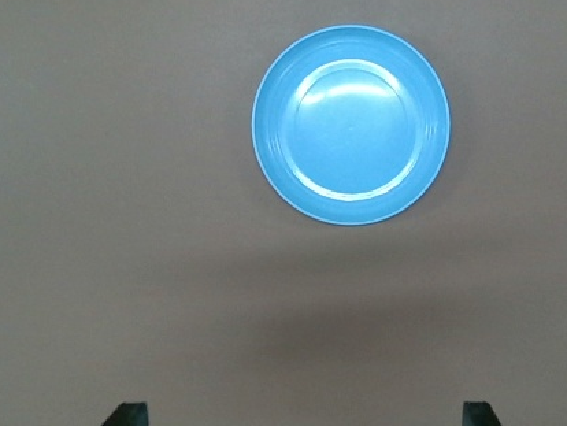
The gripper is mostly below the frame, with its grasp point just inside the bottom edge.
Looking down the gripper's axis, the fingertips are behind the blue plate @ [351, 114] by 393 millimetres.
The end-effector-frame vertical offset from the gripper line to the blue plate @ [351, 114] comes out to 129 millimetres up.
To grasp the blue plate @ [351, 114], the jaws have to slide right.
